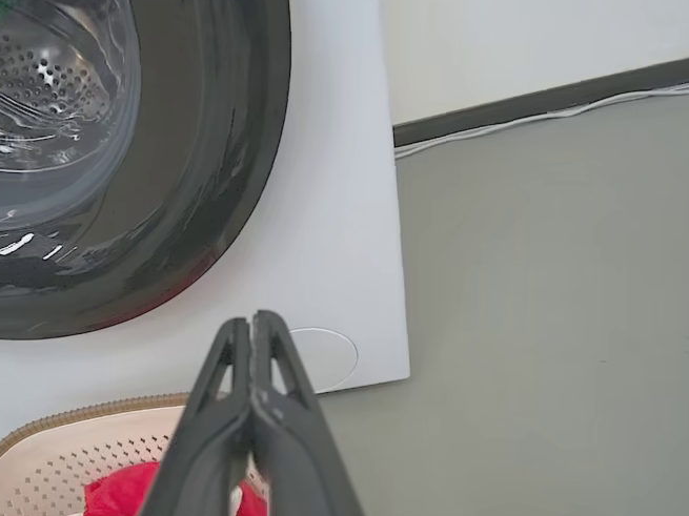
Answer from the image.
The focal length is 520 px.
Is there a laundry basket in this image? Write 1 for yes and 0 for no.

1

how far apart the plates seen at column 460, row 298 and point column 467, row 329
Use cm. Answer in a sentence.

This photo doesn't show any plates.

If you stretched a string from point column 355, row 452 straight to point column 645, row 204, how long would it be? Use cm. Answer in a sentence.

I get 53.8 cm.

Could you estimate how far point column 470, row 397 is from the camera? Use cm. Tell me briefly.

61.2 cm from the camera.

